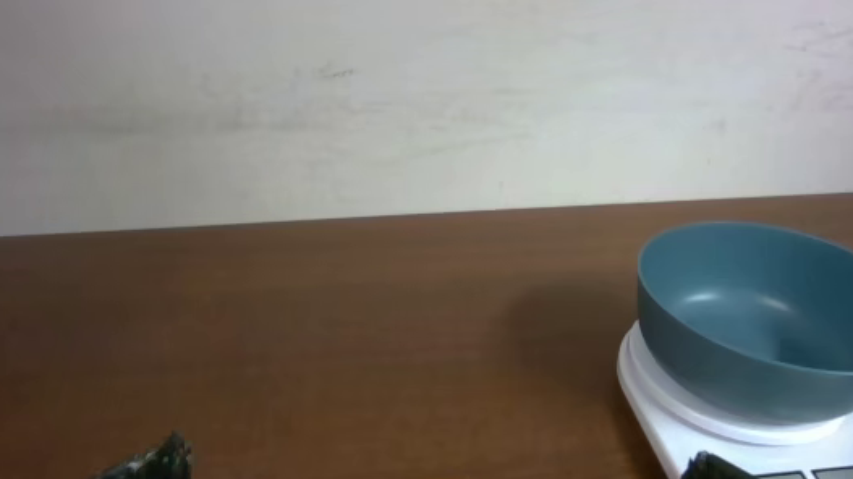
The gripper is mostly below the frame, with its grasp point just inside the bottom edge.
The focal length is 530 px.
Of the scale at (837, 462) and the bowl at (790, 329), the one with less distance to the fingertips is the scale.
